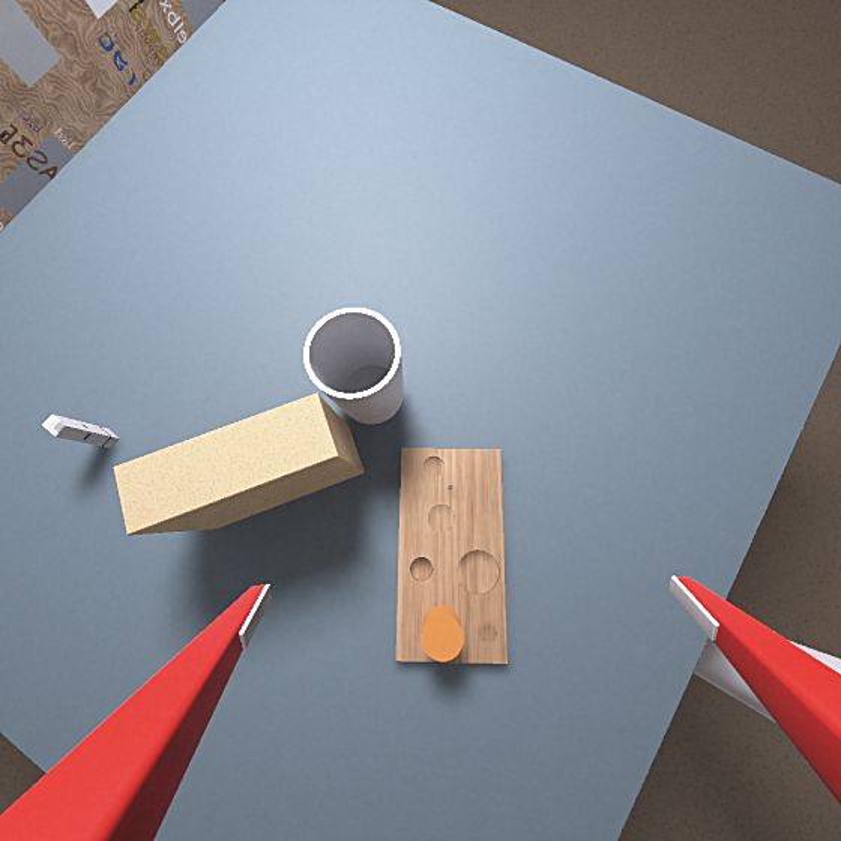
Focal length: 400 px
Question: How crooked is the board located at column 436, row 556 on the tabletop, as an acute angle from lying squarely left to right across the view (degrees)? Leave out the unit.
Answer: 89

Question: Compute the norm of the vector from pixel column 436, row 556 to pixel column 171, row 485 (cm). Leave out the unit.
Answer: 23.2

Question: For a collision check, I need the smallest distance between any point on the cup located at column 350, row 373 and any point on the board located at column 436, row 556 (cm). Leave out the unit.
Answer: 3.5

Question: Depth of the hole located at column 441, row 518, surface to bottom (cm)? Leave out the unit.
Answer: 0.3

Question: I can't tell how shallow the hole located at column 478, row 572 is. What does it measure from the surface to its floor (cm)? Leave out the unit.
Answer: 0.6

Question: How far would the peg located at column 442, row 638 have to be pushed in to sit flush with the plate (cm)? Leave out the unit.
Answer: 3.6

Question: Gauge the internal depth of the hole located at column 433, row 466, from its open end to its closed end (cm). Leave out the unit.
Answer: 0.6

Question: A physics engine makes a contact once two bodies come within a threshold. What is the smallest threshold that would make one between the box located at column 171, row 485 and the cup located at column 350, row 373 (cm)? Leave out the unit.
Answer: 0.5

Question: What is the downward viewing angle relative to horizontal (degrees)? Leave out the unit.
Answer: 77

